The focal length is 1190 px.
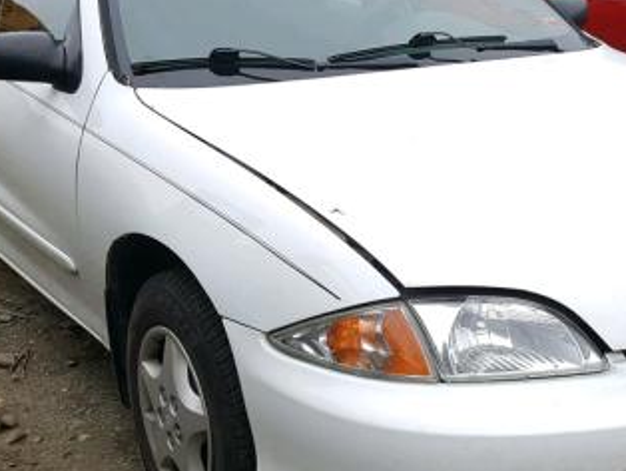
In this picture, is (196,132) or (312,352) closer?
(312,352)

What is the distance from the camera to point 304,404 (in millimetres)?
2257

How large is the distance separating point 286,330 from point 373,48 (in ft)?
3.94

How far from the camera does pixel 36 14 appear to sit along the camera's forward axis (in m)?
3.60

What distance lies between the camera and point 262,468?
2.42m

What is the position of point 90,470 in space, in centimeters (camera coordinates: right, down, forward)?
(-59, 62, 324)

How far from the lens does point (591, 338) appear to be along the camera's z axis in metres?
2.20

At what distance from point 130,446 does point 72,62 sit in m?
1.05

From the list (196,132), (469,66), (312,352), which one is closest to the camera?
(312,352)

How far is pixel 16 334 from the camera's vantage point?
416 centimetres

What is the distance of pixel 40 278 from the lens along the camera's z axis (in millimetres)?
3617

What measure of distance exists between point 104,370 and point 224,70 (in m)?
1.21

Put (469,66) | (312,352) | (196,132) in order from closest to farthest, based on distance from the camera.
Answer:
1. (312,352)
2. (196,132)
3. (469,66)

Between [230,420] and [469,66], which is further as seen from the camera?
[469,66]

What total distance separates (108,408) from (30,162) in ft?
2.47

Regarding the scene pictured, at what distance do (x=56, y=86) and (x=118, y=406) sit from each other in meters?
0.97

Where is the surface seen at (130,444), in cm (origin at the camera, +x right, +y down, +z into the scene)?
(-50, 57, 336)

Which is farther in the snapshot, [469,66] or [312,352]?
[469,66]

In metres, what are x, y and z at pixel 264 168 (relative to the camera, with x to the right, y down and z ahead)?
(-0.10, -0.14, 2.54)

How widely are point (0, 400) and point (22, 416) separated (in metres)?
0.12

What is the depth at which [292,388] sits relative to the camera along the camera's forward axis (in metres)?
2.28

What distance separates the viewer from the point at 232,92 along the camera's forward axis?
295cm

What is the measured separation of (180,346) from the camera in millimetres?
2629
